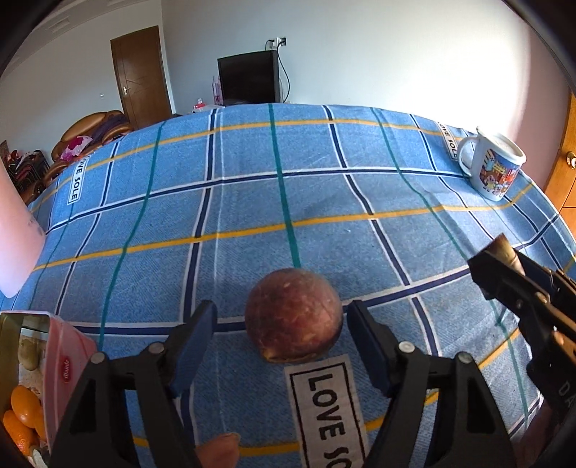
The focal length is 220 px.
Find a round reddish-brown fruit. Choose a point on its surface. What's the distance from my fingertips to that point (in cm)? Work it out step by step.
Where the fingertips would meet: pixel (281, 303), depth: about 13.1 cm
Round reddish-brown fruit: pixel (295, 315), depth: about 8.8 cm
Forward = object depth - fingertip depth = 8.8 - 13.1 = -4.3 cm
Right of the fingertips: about 0.6 cm
Down from the fingertips: about -0.6 cm
Straight-line distance = sqrt(forward^2 + right^2 + down^2) = sqrt((-4.3)^2 + 0.6^2 + (-0.6)^2) = 4.4 cm
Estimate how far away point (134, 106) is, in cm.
261.6
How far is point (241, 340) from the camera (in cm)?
12.0
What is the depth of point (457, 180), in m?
0.247
